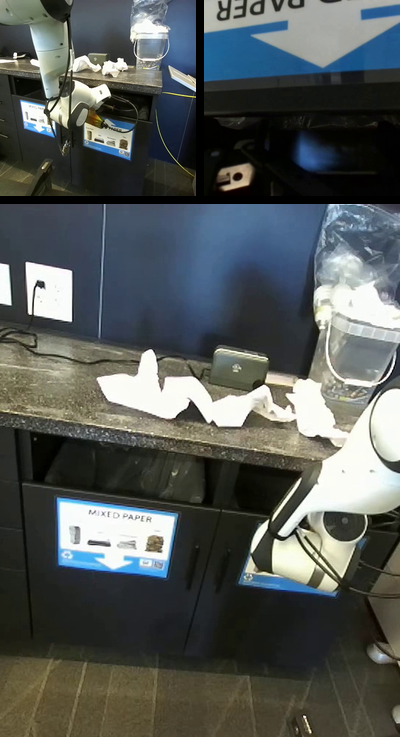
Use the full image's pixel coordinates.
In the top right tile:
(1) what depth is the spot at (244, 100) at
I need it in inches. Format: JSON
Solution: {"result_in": 5.0}
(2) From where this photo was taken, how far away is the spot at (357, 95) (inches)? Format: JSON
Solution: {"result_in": 4.5}
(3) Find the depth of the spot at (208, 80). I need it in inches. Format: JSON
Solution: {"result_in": 5.3}
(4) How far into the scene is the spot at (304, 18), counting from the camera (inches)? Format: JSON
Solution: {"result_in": 5.1}
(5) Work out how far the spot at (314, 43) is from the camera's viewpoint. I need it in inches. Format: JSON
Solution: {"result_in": 4.9}
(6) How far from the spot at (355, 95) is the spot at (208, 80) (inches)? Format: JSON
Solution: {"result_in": 3.8}
